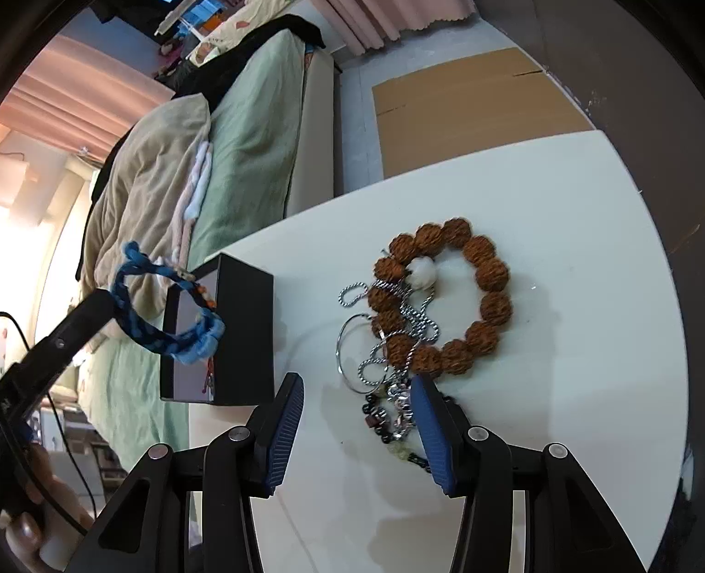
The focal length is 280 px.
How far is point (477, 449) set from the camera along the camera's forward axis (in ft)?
0.210

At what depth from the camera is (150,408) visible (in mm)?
339

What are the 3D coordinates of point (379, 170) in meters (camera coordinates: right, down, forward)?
(0.083, -0.362, 0.830)

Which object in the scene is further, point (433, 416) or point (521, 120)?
point (521, 120)

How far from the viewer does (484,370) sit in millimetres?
138

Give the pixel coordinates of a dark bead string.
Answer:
(386, 419)

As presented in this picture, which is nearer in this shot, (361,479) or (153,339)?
(153,339)

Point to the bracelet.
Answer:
(166, 309)

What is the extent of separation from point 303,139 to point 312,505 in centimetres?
73.5

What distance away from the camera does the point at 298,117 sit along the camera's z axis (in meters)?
0.658

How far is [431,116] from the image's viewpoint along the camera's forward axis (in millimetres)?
790

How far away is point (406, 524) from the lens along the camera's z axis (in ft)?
0.416

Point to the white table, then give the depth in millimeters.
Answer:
(579,314), 115 millimeters

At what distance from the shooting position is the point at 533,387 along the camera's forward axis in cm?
12.0

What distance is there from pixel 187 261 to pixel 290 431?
385mm

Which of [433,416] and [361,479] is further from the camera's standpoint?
[361,479]

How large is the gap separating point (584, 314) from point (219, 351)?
0.749 ft

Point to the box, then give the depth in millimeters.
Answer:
(244, 327), 203 millimeters

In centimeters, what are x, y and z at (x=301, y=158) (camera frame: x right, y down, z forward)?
(-12.2, -30.9, 62.8)

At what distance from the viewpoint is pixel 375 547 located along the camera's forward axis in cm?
12.8

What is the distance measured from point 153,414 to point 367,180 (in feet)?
2.684
